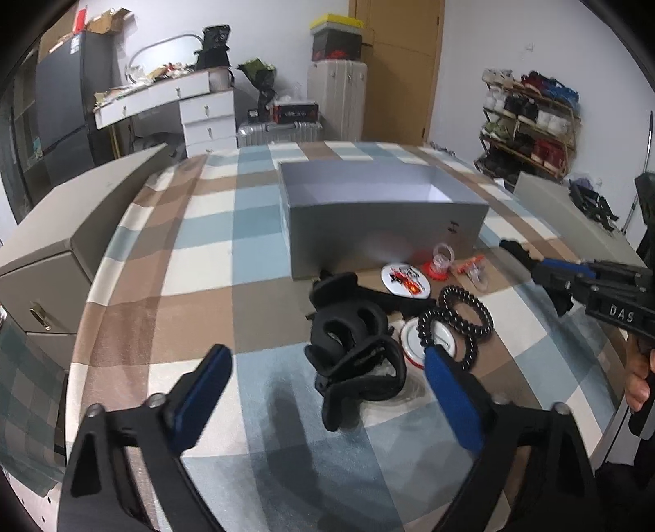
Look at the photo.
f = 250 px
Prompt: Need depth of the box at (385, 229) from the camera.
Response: about 7.2 in

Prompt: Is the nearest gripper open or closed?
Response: Open

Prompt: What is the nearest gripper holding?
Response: The nearest gripper isn't holding anything.

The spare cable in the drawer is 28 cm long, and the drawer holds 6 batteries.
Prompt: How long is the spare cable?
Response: 28 cm

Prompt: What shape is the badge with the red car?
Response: The badge is round.

